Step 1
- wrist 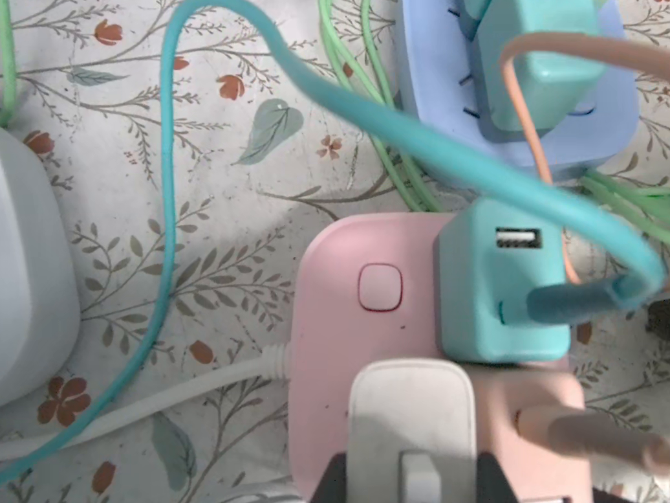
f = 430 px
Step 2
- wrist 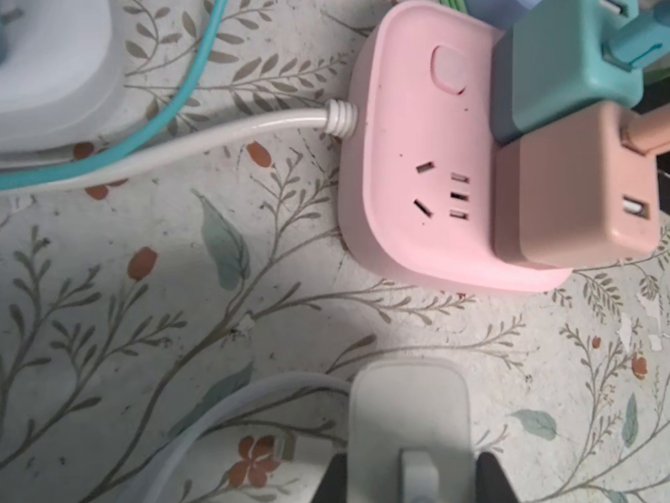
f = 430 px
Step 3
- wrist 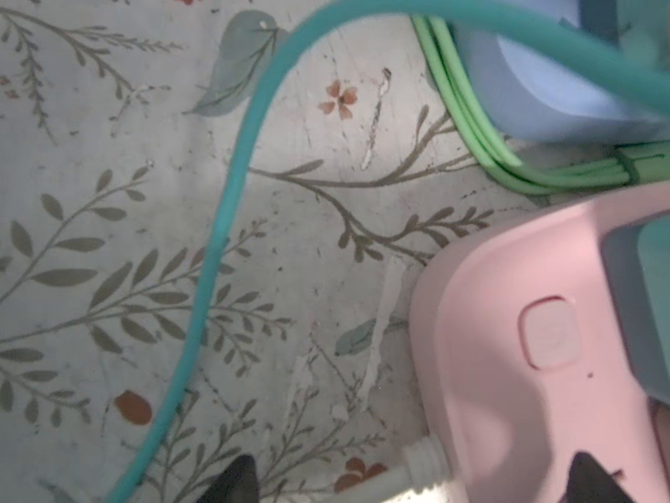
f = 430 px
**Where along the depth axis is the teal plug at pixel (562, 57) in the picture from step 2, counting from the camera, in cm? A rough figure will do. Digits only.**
12

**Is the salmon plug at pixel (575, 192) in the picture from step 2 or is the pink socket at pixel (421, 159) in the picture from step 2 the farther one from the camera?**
pink socket

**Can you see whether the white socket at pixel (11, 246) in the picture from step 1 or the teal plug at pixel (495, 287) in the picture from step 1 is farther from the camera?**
white socket

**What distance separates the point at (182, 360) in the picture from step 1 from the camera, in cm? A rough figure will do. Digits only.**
18

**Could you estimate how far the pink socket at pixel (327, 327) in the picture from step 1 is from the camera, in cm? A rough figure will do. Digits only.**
13

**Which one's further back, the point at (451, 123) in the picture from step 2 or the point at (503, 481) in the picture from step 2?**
point at (451, 123) in the picture from step 2

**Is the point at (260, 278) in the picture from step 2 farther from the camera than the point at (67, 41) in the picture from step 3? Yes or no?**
Yes

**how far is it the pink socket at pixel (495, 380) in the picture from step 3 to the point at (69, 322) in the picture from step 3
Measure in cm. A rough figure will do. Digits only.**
10

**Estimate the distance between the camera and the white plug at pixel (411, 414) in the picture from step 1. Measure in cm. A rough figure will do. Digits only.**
8

